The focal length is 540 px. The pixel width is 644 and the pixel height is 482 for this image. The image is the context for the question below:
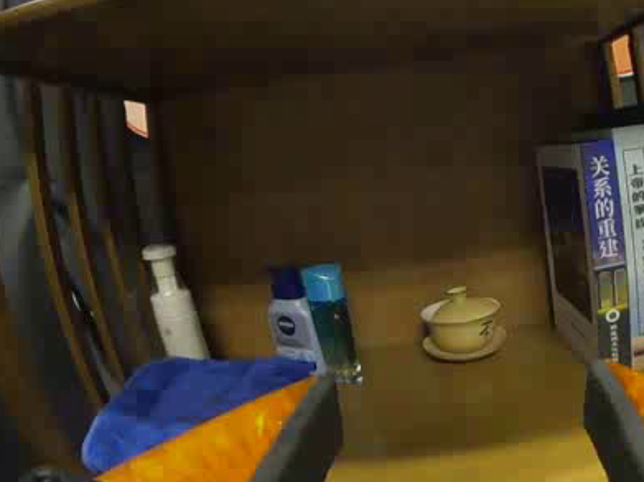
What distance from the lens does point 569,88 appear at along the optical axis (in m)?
0.570

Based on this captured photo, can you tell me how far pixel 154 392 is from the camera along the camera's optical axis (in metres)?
0.462

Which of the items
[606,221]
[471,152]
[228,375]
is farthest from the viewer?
[471,152]

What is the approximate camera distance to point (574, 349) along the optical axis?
0.526m

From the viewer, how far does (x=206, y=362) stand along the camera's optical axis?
53.0 cm

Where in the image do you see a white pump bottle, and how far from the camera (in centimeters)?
(173, 303), 57.3 centimeters

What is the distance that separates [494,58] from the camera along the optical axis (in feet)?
1.898

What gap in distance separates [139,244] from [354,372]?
28.4cm

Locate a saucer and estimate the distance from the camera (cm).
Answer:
[478, 354], 55.4 cm

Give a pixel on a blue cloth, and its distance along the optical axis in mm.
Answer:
[177, 403], 449 mm

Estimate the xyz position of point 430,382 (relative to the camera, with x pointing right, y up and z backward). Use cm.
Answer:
(10.5, -17.1, -53.9)

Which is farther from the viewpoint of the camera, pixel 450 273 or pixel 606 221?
pixel 450 273

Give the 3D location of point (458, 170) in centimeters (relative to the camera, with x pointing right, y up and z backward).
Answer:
(16.0, 9.5, -61.4)

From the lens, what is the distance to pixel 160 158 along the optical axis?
0.666m

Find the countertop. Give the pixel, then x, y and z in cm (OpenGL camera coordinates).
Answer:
(457, 444), at (9.9, -19.6, -40.6)

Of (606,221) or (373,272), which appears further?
(373,272)

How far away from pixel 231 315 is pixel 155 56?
390 millimetres

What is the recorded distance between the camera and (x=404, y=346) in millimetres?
654

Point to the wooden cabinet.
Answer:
(389, 208)

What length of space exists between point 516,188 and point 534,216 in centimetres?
4.5

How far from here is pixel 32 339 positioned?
113.6 cm

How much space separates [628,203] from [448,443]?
0.920 ft
